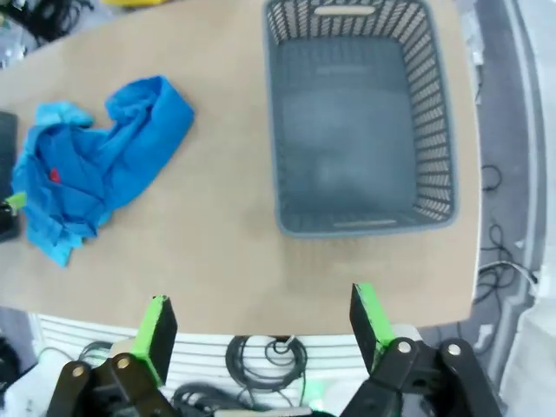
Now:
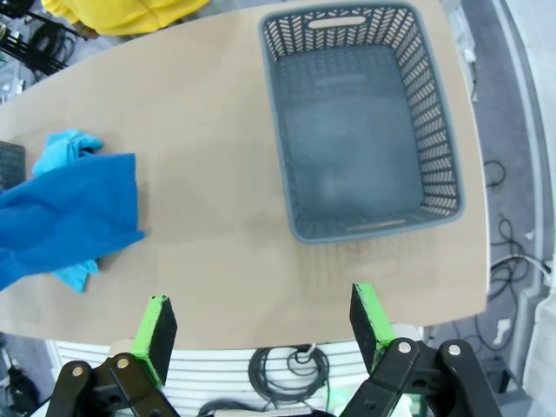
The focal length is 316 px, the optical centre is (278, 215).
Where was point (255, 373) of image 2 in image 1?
[232, 359]
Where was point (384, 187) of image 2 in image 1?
[377, 184]
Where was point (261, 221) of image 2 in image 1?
[249, 208]
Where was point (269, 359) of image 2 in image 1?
[247, 346]
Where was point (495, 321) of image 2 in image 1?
[477, 326]
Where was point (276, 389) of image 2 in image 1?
[252, 377]
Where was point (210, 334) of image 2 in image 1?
[189, 318]
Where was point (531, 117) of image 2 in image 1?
[533, 127]
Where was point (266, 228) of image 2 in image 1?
[253, 215]
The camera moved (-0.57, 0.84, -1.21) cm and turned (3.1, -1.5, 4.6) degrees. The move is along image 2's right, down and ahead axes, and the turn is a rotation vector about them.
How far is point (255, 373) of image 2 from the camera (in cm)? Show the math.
In image 1: (232, 359)
Lens distortion: too large to triangulate
Depth ≈ 65.7 cm
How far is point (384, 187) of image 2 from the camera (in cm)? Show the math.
In image 1: (377, 184)
Lens distortion: small
Without the rotation = (377, 184) rotated by (-3.1, 1.5, -4.6) degrees = (384, 193)
Disparity in y = 193 − 187 = 6 px, too small to triangulate
Depth ≈ 47.5 cm
